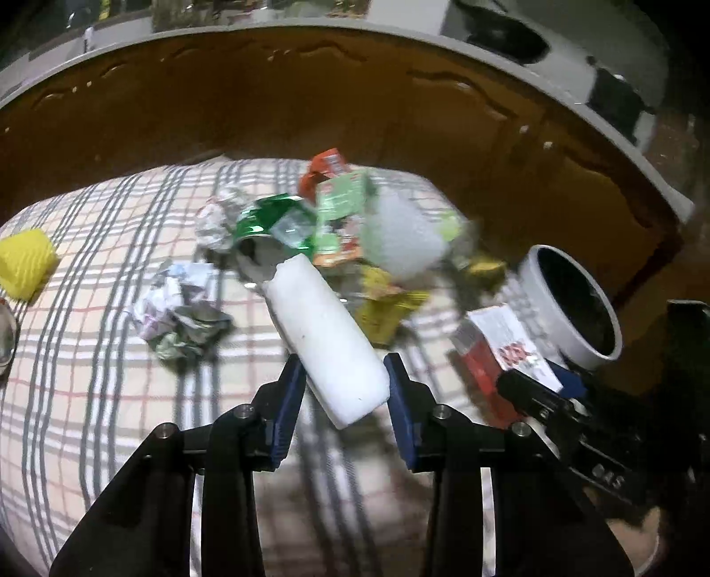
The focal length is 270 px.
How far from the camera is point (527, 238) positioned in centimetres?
60.3

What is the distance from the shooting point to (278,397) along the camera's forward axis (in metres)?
0.090

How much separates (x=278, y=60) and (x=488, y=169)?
84.3 cm

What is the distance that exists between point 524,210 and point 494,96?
0.304 m

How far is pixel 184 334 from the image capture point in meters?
0.148

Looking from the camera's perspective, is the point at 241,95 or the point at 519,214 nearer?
the point at 519,214

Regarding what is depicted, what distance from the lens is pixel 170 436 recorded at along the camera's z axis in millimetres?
65

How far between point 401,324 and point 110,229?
1.076 feet

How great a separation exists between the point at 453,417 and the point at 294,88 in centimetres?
106.5

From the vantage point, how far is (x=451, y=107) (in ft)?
1.771

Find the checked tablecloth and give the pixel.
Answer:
(89, 400)

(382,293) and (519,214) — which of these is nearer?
(382,293)

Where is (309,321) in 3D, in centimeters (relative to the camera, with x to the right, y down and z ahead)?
(-1.5, 1.4, 12.5)

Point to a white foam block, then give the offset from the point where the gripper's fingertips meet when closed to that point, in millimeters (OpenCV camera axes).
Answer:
(326, 342), offset (-7, -12, -12)

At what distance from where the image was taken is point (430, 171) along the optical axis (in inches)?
27.07

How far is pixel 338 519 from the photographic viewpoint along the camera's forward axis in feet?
0.392

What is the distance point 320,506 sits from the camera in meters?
0.124

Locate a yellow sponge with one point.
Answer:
(25, 262)

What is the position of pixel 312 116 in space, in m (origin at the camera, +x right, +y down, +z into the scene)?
(-0.103, -0.608, 0.811)

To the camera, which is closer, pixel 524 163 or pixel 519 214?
pixel 524 163
